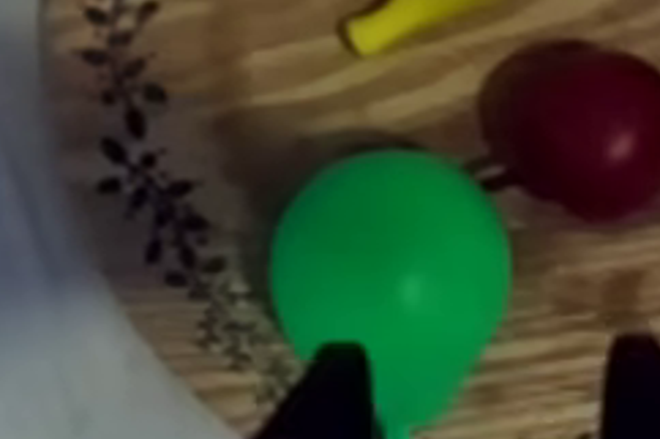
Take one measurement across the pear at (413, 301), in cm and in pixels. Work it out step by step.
Physical span ~ 7.0 cm
Edges: (301, 189), (476, 364)
Span in pixels = sqrt((476 - 301)**2 + (364 - 189)**2) = 247 px
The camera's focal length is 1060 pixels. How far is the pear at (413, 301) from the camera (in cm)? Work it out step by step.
Distance from the camera = focal length * physical span / span in pixels = 1060 * 7.0 / 247 = 30.0 cm
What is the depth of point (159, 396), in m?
0.328
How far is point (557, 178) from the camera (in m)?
0.309
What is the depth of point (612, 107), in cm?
30.1
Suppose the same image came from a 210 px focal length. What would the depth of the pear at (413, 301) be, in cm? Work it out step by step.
Distance from the camera = focal length * physical span / span in pixels = 210 * 7.0 / 247 = 6.0 cm
